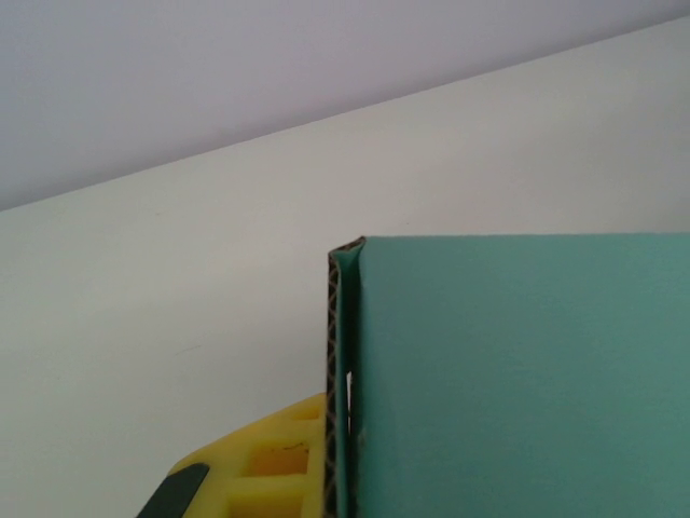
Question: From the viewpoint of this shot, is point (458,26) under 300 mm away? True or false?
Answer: false

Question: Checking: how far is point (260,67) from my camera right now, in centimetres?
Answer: 48.7

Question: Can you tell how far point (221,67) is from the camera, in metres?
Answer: 0.473

